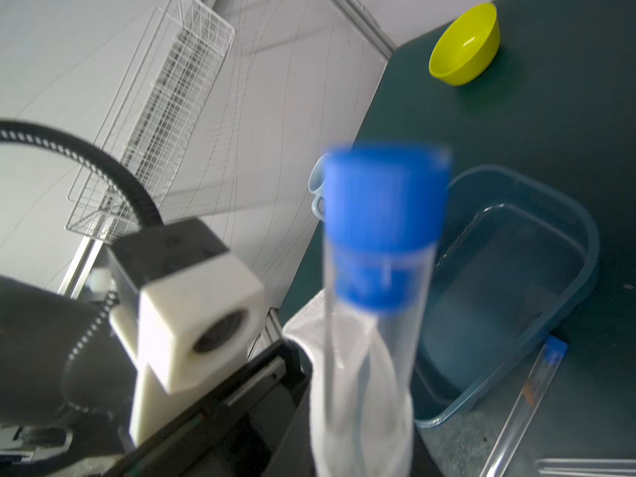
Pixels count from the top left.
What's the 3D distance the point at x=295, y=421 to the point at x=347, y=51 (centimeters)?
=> Around 75.6 cm.
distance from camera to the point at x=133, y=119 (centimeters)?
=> Roughly 52.6 cm from the viewpoint.
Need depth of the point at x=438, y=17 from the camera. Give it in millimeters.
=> About 539 mm.
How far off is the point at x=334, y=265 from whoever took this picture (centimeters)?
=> 8.3 cm from the camera.
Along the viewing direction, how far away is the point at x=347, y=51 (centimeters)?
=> Around 65.3 cm.
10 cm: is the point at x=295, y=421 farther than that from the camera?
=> no
